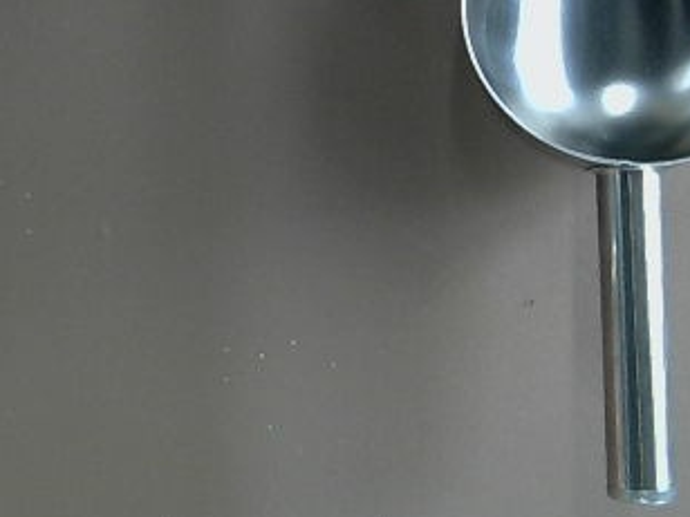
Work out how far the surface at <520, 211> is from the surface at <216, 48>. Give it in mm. 115 millimetres.
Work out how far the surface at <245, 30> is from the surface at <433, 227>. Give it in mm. 91 millimetres.
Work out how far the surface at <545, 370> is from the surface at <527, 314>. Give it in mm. 19 millimetres.
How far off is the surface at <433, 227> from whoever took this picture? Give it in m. 0.344 metres.
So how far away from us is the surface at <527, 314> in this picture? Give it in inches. 13.6 inches.
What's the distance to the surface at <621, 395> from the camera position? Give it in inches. 11.7 inches.
